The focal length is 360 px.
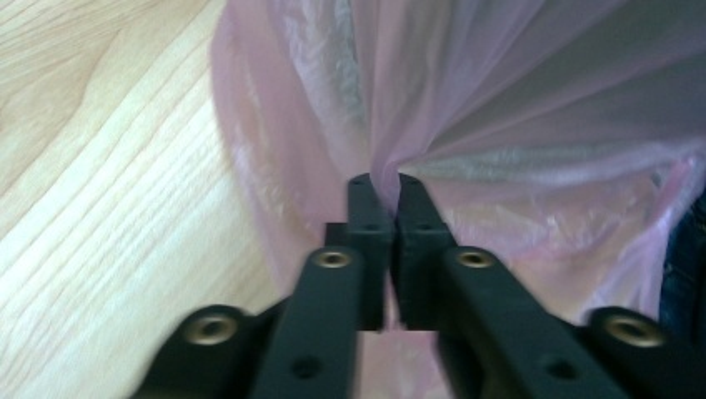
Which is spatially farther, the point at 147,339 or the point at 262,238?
the point at 262,238

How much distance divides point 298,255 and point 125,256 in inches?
2.34

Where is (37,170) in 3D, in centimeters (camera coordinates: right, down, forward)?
(-11.4, -1.1, 13.0)

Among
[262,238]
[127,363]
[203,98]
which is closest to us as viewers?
[127,363]

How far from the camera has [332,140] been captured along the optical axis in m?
0.16

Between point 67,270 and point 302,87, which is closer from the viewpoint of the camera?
point 67,270

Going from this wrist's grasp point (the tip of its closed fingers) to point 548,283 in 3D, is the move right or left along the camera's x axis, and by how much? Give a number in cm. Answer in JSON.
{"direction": "right", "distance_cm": 7.3}

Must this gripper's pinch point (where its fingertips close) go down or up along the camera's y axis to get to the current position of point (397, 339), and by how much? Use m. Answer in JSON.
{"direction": "down", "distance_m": 0.037}

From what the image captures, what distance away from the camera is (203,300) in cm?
12.3

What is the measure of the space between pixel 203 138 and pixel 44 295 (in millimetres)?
75

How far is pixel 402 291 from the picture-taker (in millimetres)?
83

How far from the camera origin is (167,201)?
135 millimetres

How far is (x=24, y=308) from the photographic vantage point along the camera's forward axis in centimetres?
11.1

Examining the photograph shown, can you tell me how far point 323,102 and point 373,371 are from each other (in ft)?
0.37

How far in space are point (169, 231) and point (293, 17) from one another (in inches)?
4.40

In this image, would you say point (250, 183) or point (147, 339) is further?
point (250, 183)

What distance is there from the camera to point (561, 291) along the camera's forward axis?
0.493 feet

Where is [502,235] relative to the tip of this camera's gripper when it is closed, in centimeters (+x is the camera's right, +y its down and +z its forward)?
(5.4, 0.8, 4.2)

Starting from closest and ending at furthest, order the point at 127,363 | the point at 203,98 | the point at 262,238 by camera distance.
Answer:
the point at 127,363
the point at 262,238
the point at 203,98

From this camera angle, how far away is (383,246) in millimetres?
83

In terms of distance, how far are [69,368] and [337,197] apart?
0.10 meters

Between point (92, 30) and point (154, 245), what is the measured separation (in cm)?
11.0

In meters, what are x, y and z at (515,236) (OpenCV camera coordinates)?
(0.071, 0.016, 0.157)

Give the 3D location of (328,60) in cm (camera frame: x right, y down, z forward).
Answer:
(-1.1, -6.4, 16.6)

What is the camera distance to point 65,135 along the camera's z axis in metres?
0.14

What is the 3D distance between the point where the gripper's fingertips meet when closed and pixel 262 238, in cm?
5.0

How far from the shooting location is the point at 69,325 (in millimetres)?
111
